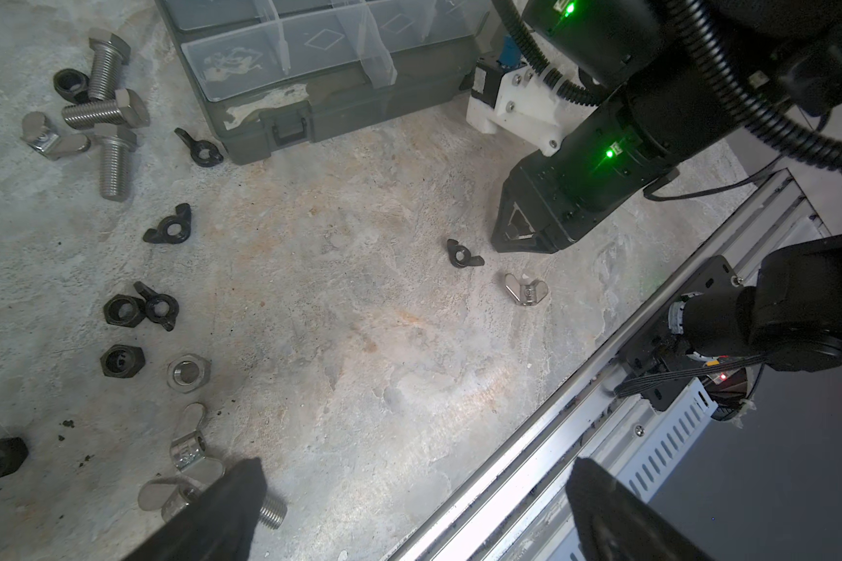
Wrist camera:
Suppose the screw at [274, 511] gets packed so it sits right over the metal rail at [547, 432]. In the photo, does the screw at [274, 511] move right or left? right
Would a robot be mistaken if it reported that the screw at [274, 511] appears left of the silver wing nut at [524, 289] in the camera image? no
